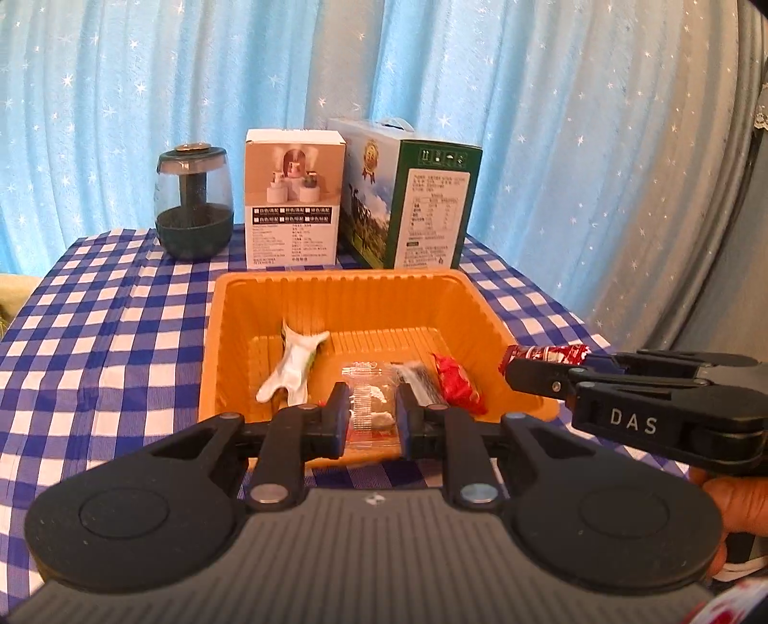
Input: Regarding the picture, is the green box seen at (409, 187) down or up from the red packet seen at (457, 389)?
a: down
b: up
Output: b: up
Input: Does the red packet measure more than 0.54 inches in width?
a: No
b: Yes
Output: b: Yes
Input: Considering only the image's vertical axis, to reach the orange tray seen at (377, 315), which way does the green box seen at (409, 187) need to move?
a: up
b: down
Output: b: down
